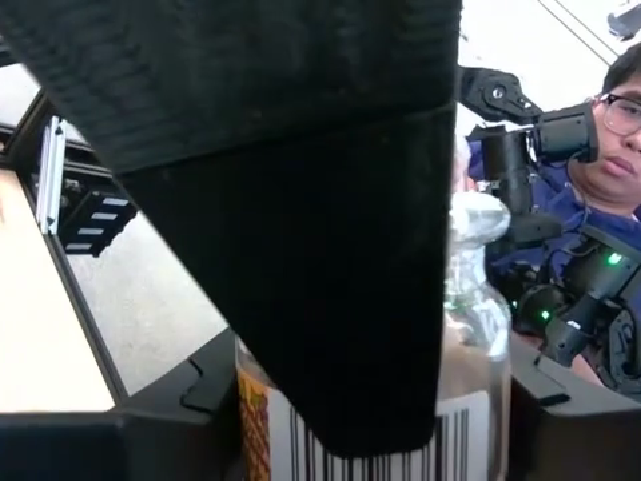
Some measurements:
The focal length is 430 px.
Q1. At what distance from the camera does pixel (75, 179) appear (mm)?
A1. 660

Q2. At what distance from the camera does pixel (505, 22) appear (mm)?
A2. 3520

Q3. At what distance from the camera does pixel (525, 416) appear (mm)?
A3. 63

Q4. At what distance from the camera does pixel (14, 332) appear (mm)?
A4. 445

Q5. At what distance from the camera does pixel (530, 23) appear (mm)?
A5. 3454

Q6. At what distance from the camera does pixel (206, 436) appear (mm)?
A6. 55

